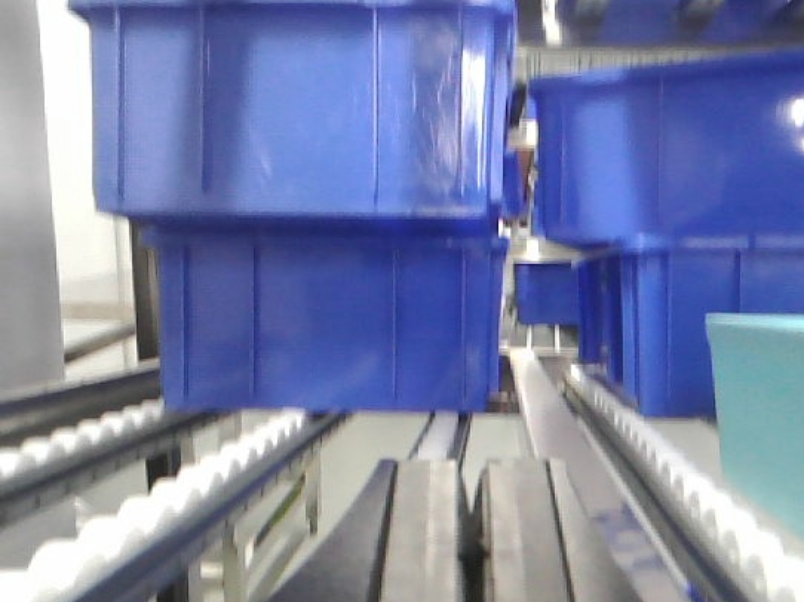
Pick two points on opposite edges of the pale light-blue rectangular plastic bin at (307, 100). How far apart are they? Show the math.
Actual size ≈ 31.7 cm
Edge pixels: (94, 95), (506, 106)
Size in pixels = sqrt((506 - 94)^2 + (106 - 95)^2) = 412 px
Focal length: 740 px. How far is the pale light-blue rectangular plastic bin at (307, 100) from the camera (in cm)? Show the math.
Depth = focal length * actual size / size in pixels = 740 * 31.7 / 412 = 56.9 cm
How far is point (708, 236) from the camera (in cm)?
68.3
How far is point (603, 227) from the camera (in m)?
0.726
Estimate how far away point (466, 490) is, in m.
0.110
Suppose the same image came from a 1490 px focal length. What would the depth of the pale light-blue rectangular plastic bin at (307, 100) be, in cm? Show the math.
Depth = focal length * actual size / size in pixels = 1490 * 31.7 / 412 = 114.6 cm
